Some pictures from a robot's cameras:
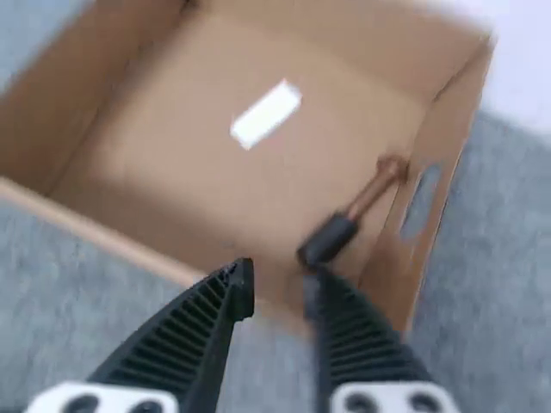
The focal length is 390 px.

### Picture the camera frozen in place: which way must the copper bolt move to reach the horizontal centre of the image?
left

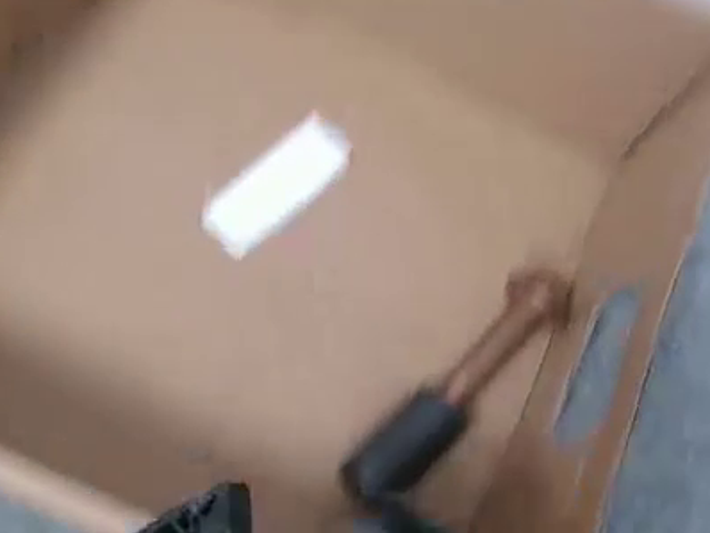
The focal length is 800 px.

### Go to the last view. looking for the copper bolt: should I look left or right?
right

